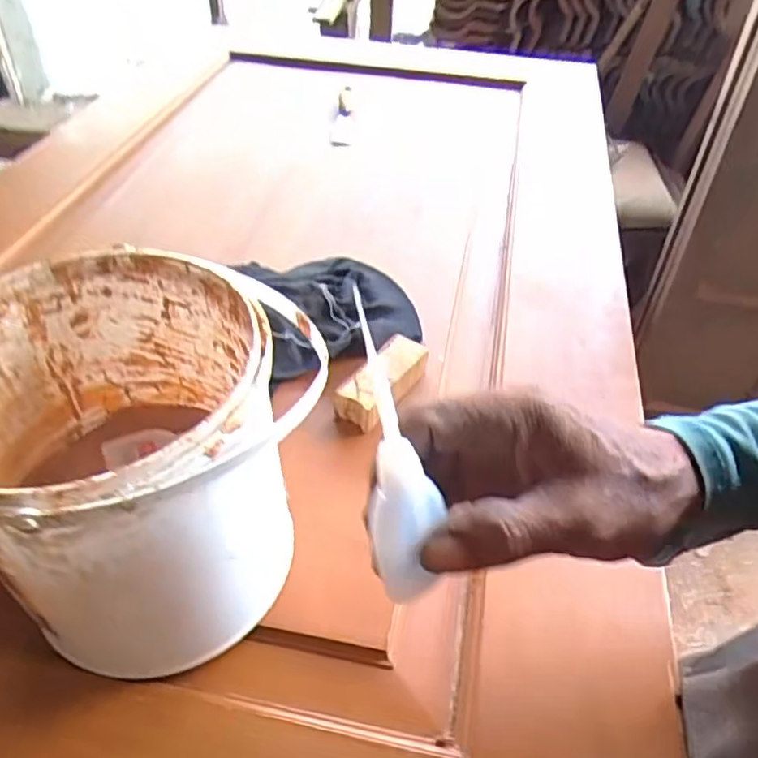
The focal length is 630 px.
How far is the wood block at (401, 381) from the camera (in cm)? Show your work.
Edges: (419, 343), (345, 422)
Physical size ≈ 9.4 cm
Apparent size = √((419 − 345)² + (422 − 343)²) = 108 px
Distance = focal length × physical size ÷ apparent size = 630 × 9.4 ÷ 108 = 54.8 cm
